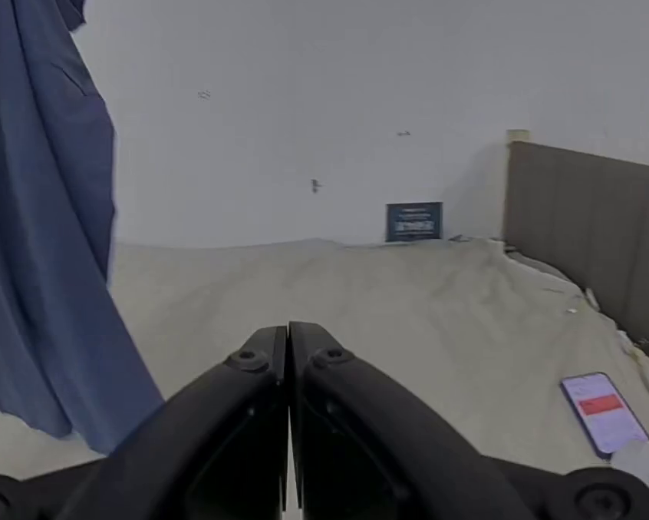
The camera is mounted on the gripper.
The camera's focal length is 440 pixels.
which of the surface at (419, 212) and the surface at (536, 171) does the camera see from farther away the surface at (419, 212)
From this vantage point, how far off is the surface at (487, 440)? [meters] around 0.53m
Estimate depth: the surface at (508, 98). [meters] around 1.24m
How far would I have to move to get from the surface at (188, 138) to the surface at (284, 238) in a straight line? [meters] around 0.43m
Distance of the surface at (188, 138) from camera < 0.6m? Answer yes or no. no
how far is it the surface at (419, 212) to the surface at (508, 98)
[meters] around 0.46m
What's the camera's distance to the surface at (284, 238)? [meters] around 1.37m
